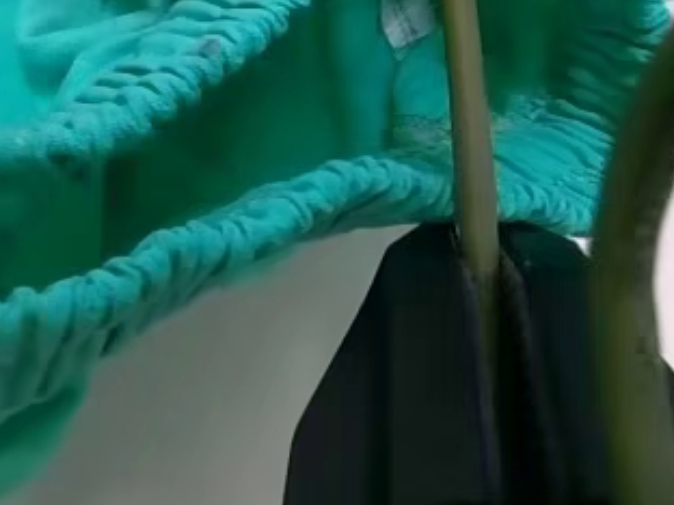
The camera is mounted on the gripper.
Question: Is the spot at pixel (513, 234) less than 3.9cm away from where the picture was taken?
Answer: Nope

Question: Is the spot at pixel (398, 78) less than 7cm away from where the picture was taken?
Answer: Nope

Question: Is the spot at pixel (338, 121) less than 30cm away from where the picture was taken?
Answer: Yep

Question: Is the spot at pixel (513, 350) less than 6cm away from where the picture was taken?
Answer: Nope

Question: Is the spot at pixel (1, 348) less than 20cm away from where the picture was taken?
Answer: Yep

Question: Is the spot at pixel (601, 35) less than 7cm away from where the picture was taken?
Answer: Nope

